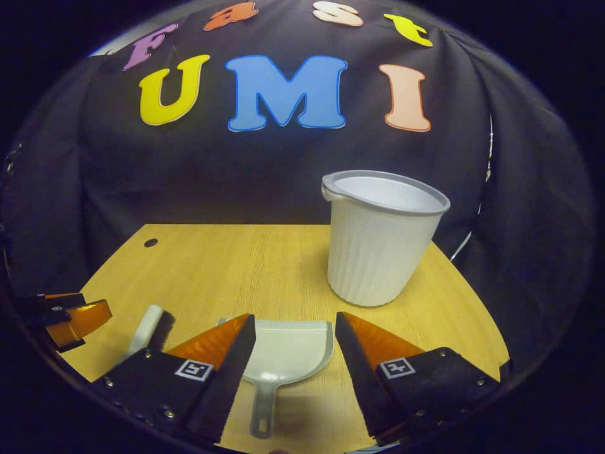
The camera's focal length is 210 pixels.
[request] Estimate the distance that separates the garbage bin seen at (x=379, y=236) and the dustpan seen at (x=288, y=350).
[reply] About 26.3 centimetres, straight-line.
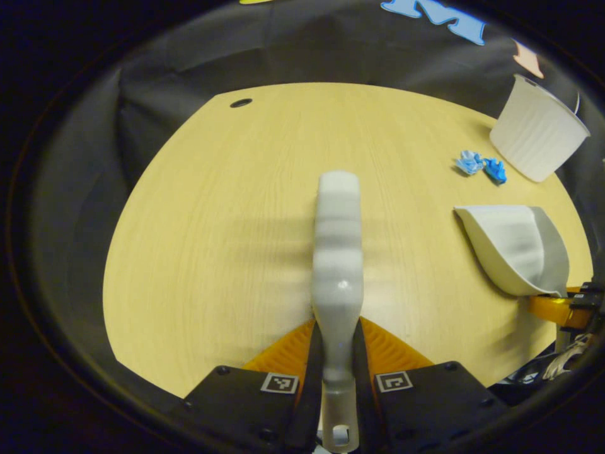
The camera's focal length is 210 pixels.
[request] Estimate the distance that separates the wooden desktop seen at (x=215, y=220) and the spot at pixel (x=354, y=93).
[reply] About 45.6 centimetres, straight-line.
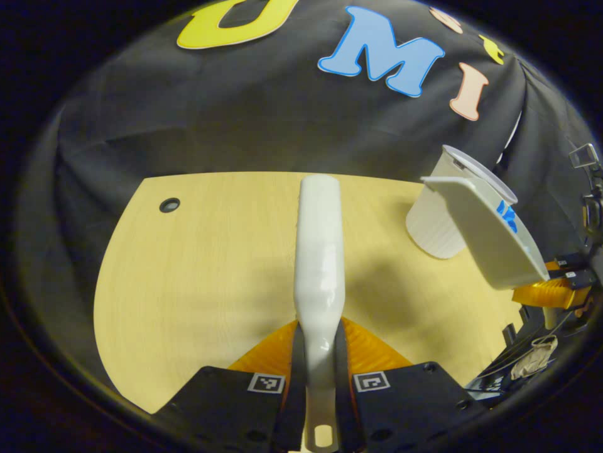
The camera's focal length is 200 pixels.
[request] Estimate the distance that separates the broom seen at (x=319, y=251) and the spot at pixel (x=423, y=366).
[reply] About 9.7 centimetres, straight-line.
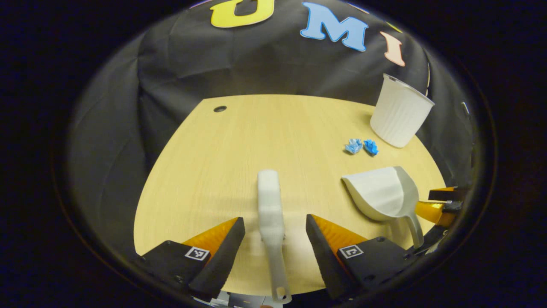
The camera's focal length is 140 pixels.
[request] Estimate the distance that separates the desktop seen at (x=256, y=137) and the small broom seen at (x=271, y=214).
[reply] About 25.9 centimetres, straight-line.
